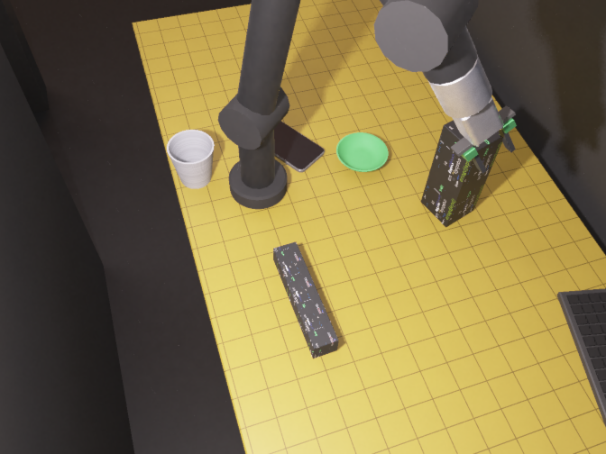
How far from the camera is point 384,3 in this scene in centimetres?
62.8

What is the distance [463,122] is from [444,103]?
0.036 metres

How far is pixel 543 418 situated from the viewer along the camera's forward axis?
0.904m

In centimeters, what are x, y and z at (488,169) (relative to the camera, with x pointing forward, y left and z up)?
(102.3, -31.4, 9.7)

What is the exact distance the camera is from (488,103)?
70.4 cm

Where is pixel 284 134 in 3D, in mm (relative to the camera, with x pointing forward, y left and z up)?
(1213, 36, 183)

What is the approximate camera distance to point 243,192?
3.587 ft

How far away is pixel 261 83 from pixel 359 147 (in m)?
0.367

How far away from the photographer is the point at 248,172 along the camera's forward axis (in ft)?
3.499

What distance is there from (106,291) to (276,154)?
111.2cm

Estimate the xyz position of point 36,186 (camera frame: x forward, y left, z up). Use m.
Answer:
(1.364, 0.583, 0.088)

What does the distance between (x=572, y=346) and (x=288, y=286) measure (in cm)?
47.0

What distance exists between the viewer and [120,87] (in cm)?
263.8

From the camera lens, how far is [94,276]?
1863mm

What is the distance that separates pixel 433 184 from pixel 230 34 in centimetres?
62.8

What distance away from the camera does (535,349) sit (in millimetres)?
969

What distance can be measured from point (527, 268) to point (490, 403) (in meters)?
0.262

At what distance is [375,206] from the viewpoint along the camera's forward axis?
3.694 feet
